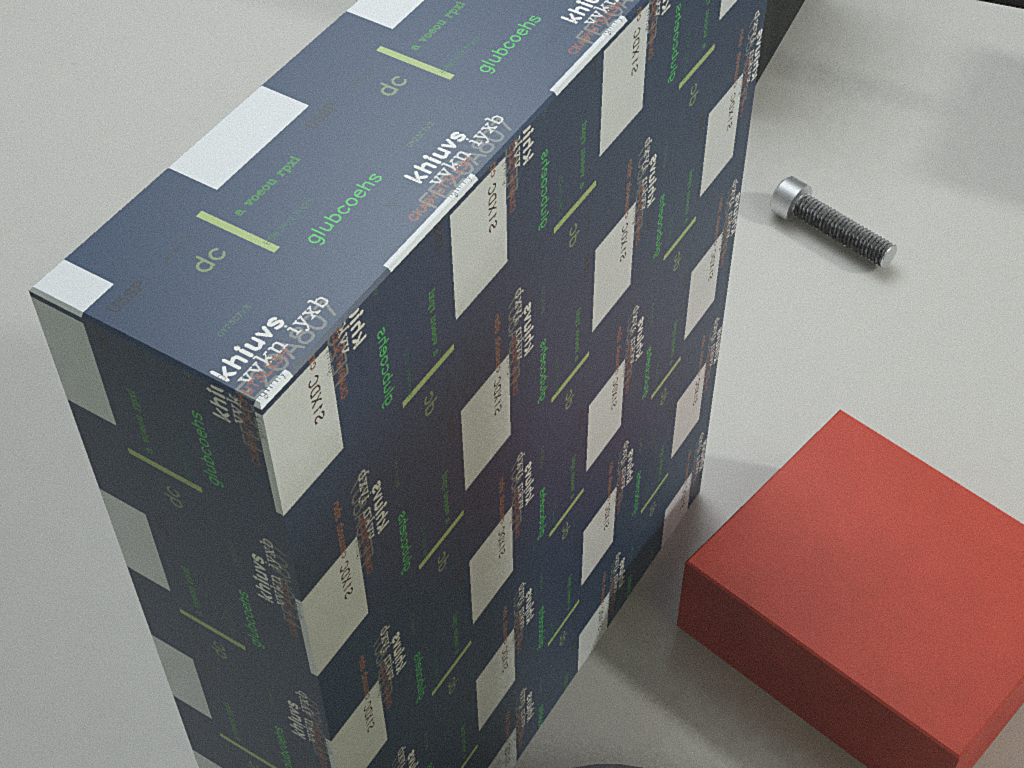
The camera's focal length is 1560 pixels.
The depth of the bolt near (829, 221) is 27.3 inches.
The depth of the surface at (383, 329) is 12.3 inches.
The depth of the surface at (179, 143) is 29.5 inches.
